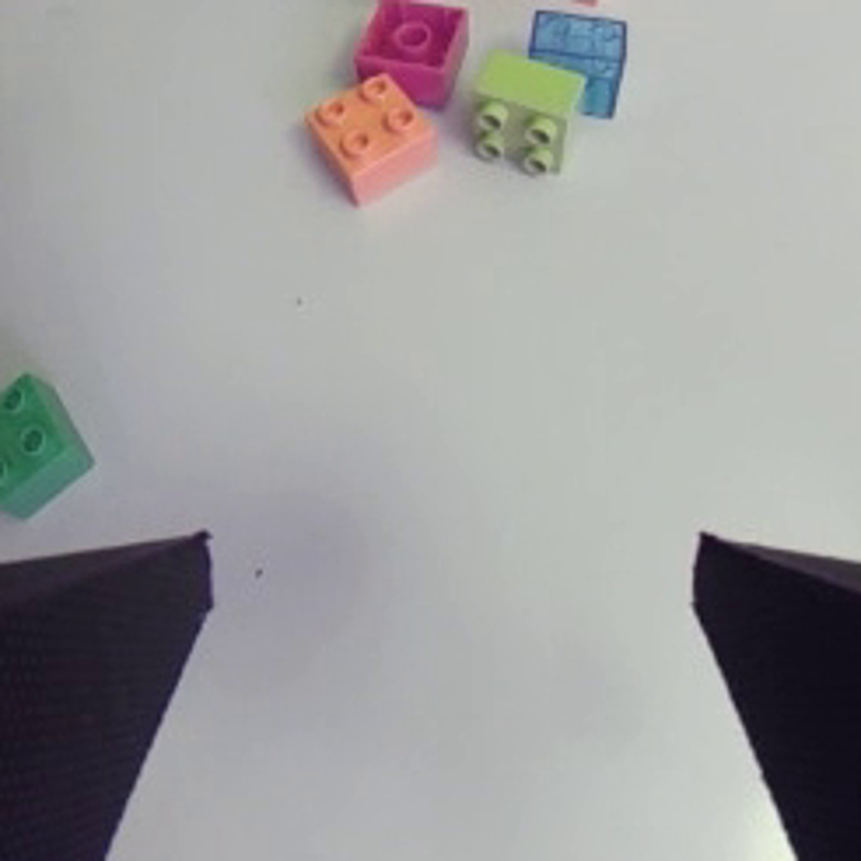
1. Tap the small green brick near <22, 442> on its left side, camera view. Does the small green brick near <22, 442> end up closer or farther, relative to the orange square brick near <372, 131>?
closer
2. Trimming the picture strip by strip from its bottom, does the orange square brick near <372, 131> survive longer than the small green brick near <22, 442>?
yes
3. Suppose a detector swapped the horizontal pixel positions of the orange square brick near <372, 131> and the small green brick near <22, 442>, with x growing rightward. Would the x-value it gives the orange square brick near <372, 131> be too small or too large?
too small
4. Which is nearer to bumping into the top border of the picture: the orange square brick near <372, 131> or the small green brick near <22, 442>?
the orange square brick
